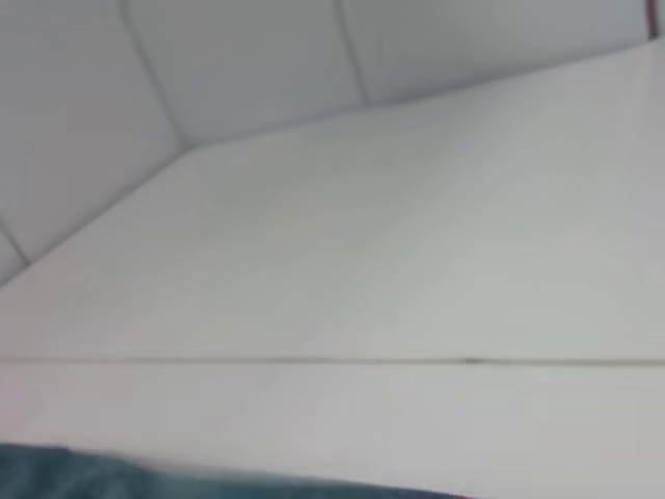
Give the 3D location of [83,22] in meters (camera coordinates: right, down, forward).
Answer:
(-0.371, -0.332, 0.922)

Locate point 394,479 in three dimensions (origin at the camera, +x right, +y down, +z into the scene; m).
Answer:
(0.027, 0.114, 0.317)

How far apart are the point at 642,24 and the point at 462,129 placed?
245mm

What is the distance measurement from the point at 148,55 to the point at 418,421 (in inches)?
33.38

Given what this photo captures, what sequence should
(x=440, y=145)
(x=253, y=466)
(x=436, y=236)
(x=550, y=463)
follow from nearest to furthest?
1. (x=550, y=463)
2. (x=253, y=466)
3. (x=436, y=236)
4. (x=440, y=145)

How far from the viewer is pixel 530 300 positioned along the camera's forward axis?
40.8 cm

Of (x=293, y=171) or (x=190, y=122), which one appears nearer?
(x=293, y=171)

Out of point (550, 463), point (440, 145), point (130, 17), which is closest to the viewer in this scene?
point (550, 463)

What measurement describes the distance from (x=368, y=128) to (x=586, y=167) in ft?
1.31

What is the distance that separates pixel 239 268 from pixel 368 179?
18.7 centimetres

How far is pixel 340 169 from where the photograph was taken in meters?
0.78

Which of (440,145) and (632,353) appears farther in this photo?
(440,145)

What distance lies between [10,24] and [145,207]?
0.29 metres

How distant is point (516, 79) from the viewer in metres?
0.85

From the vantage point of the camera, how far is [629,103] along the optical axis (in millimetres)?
637

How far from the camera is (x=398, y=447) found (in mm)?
334

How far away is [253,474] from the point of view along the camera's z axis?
0.36 m

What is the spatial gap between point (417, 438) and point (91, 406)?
281mm

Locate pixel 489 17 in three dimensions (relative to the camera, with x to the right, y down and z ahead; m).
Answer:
(0.191, -0.296, 0.804)

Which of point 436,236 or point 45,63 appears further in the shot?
point 45,63

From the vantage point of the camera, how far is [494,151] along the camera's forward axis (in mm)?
654

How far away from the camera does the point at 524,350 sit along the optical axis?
1.204 ft

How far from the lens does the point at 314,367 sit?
42.8 cm
